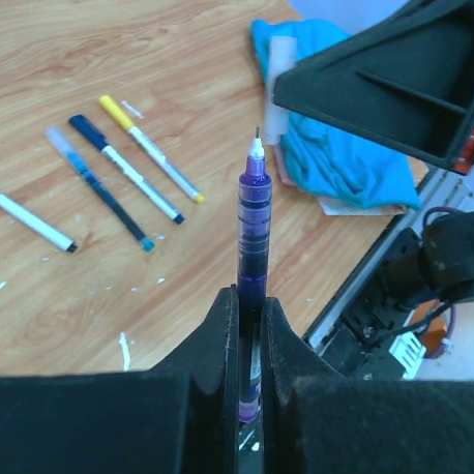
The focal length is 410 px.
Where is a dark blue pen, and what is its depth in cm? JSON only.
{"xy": [57, 139], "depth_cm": 36.2}
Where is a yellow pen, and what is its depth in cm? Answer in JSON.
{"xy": [108, 104], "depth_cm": 39.7}
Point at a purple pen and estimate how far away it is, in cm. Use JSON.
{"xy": [255, 183], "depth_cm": 10.8}
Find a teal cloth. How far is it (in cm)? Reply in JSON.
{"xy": [333, 163], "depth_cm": 49.9}
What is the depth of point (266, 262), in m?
0.125
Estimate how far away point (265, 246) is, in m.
0.121
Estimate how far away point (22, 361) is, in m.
0.292
